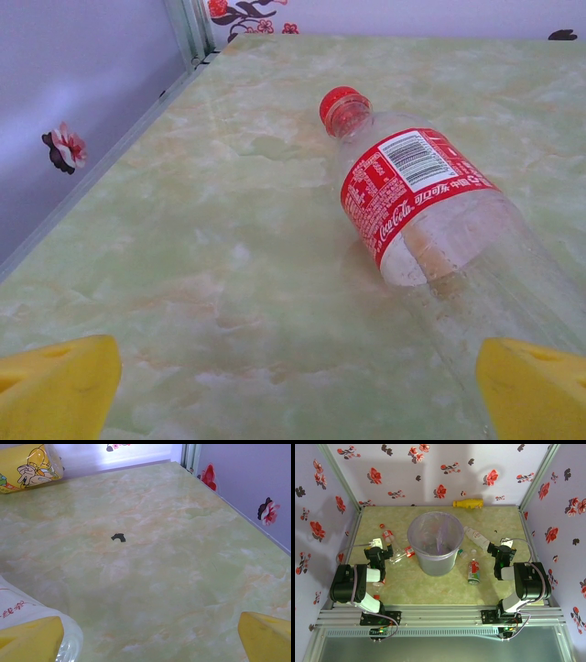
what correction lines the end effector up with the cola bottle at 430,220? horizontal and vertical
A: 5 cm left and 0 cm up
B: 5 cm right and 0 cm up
B
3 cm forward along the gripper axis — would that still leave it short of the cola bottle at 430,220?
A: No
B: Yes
B
